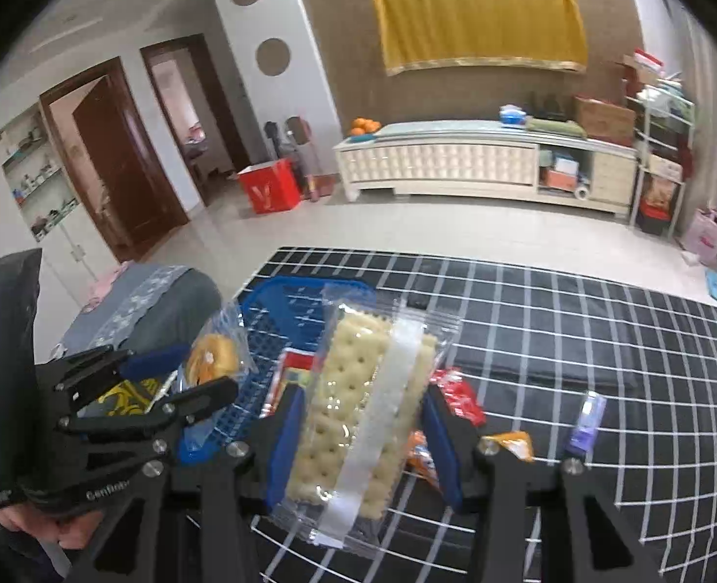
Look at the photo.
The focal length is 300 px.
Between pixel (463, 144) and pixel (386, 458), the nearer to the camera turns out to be pixel (386, 458).
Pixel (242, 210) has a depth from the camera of 2405 millimetres.
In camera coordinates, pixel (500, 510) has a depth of 48 millimetres.
